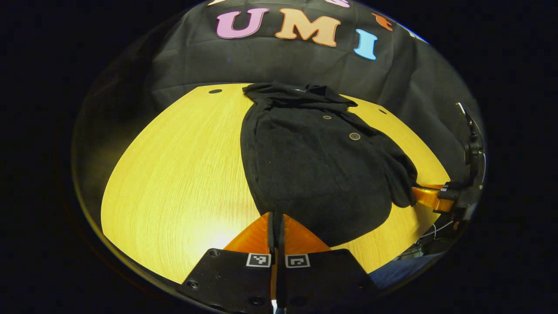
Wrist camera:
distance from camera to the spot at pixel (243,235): 9.0cm
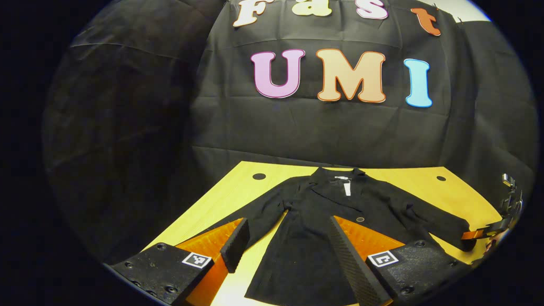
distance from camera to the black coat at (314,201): 42.2cm
